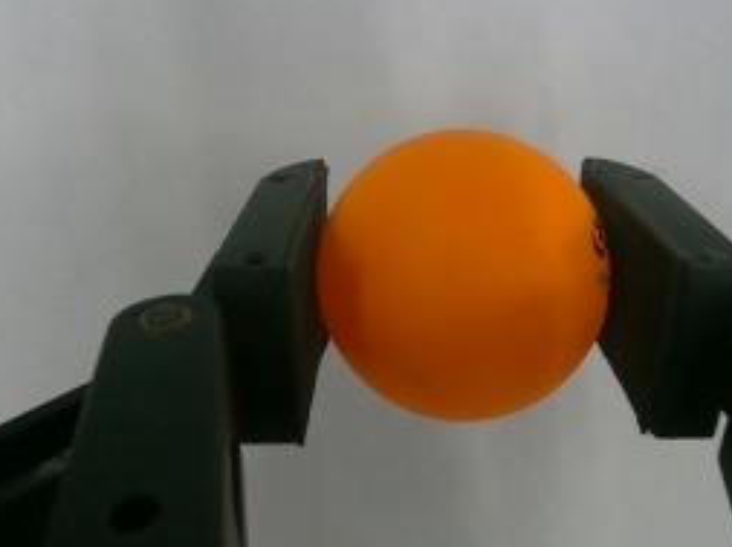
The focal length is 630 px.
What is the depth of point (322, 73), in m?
0.142
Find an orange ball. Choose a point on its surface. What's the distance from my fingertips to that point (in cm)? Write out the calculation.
Where the fingertips would meet: pixel (459, 262), depth ≈ 11.2 cm
Orange ball: pixel (464, 270), depth ≈ 8.6 cm
Ahead = object depth − fingertip depth = 8.6 − 11.2 = -2.6 cm
Right of the fingertips ≈ -0.1 cm
Down from the fingertips ≈ 0.0 cm
Straight-line distance = √(ahead² + right² + down²) = √((-2.6)² + (-0.1)² + 0.0²) = 2.6 cm
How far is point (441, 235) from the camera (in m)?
0.087
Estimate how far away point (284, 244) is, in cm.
8.1
